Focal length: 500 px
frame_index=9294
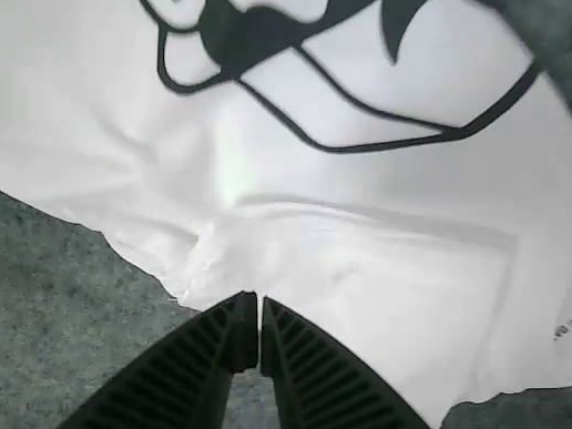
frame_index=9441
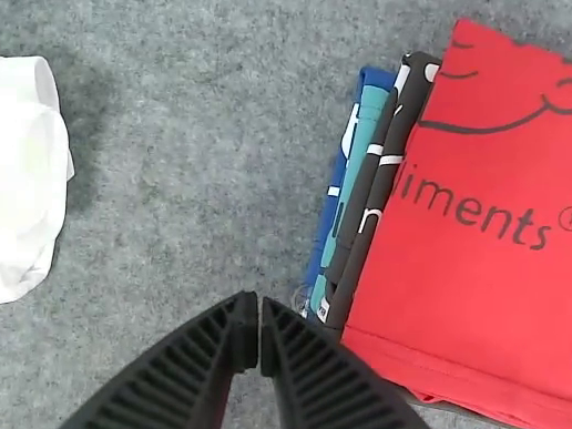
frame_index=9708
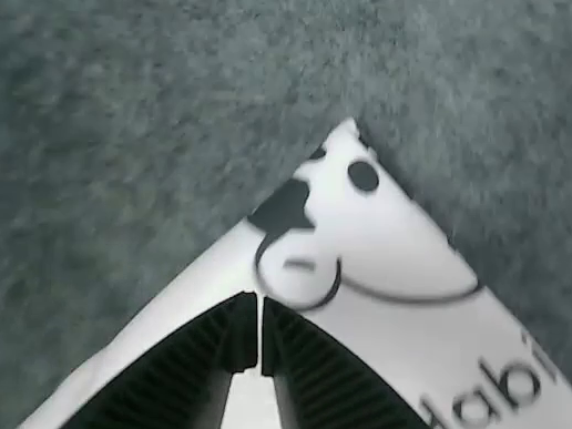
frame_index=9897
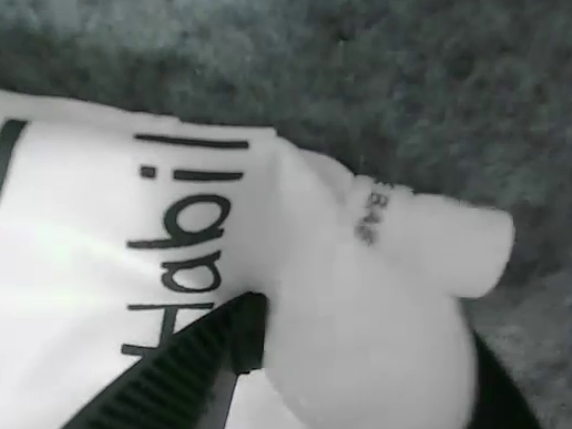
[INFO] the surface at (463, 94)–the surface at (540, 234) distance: 35 mm.
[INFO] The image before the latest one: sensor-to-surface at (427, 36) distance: 173 mm.
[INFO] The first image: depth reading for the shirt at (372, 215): 173 mm.
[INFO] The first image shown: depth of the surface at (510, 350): 190 mm.
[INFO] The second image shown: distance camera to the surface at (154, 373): 97 mm.
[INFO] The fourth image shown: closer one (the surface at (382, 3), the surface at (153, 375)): The surface at (382, 3).
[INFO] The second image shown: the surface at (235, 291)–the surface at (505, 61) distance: 176 mm.
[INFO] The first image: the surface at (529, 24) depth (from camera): 154 mm.
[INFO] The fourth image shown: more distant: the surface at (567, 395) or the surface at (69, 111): The surface at (567, 395).
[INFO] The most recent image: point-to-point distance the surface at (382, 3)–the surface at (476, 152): 30 mm.
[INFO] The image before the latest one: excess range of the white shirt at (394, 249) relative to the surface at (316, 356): 63 mm.
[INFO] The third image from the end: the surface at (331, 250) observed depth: 256 mm.
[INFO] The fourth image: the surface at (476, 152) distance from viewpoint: 86 mm.
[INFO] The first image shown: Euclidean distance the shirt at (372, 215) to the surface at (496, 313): 62 mm.
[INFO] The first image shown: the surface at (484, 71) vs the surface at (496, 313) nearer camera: The surface at (484, 71).
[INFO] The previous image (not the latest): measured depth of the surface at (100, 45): 168 mm.
